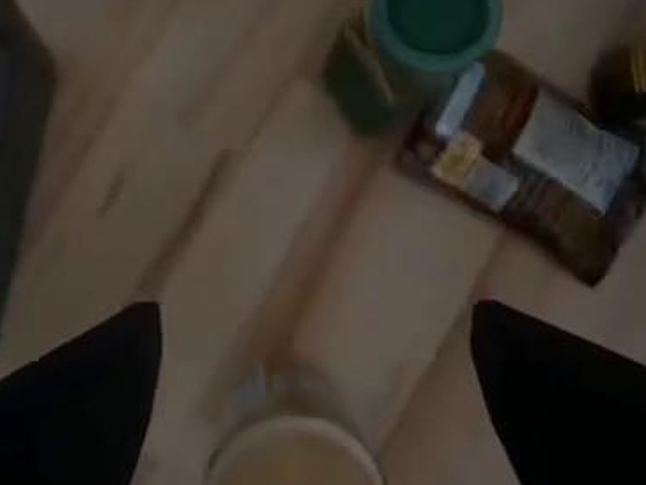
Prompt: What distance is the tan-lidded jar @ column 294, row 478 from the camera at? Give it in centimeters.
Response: Roughly 18.1 centimeters.

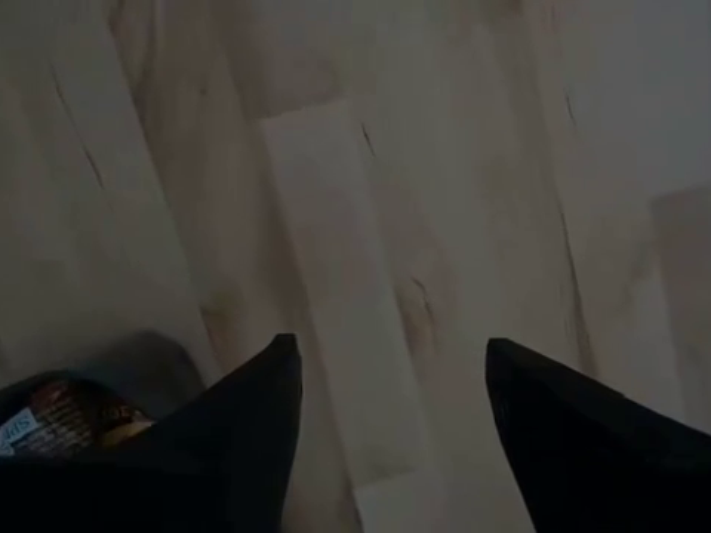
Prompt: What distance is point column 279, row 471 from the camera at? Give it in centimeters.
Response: Roughly 8.4 centimeters.

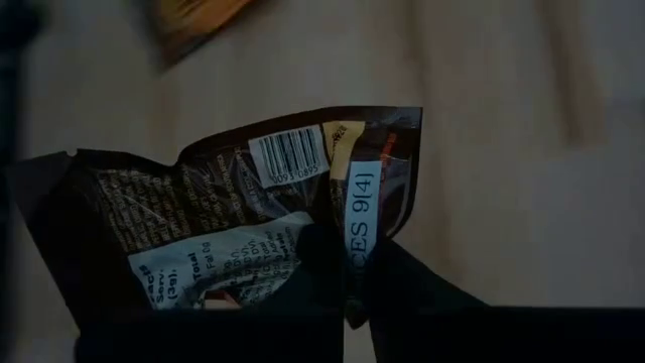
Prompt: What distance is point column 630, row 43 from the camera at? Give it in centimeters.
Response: Roughly 18.7 centimeters.

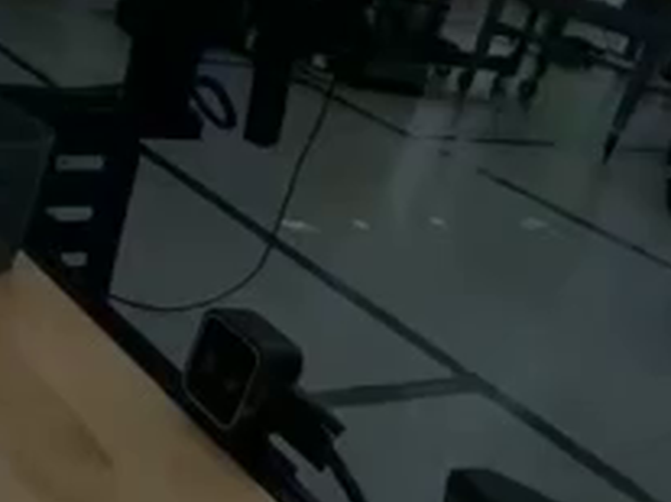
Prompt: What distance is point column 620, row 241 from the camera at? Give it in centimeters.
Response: Roughly 387.8 centimeters.

